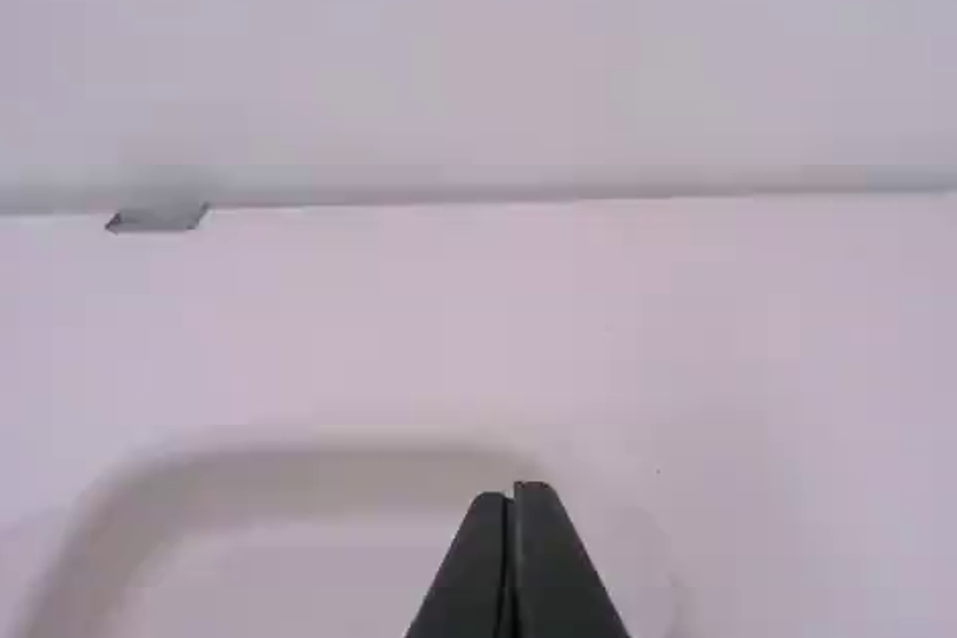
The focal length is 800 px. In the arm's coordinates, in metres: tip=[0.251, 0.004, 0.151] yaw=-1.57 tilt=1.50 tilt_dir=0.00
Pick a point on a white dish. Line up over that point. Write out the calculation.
White dish: pixel (324, 456)
Going straight down, the gripper lands: below the image
Error right in the image ≈ -0.083 m
Error up in the image ≈ 0.176 m
Image right, in the arm's axes = (cos(yaw), sin(yaw)) = (cos(-1.57), sin(-1.57)) = (0.001, -1.000)
Image up, in the arm's axes = (-sin(yaw), cos(yaw)) = (1.000, 0.001)
Move = error right * image right + error up * image up = -0.083 * (0.001, -1.000) + 0.176 * (1.000, 0.001) = (0.176, 0.083) m
Target = tip + move = (0.251, 0.004) + (0.176, 0.083) = (0.427, 0.087) m
Length of the move = sqrt(0.176^2 + 0.083^2) = 0.195 m
Lined up to begin with (within 0.02 m)? 0.195 >= 0.02, so no
